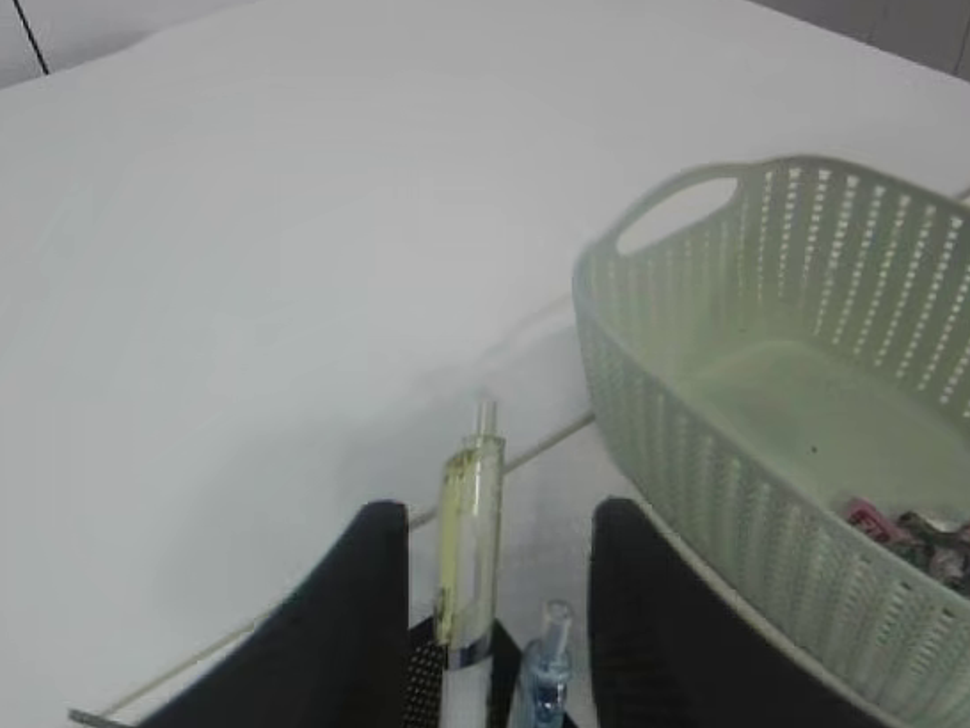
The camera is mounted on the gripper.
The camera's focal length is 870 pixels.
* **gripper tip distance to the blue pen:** 81 millimetres
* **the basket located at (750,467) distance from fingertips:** 163 millimetres
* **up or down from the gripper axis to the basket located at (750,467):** down
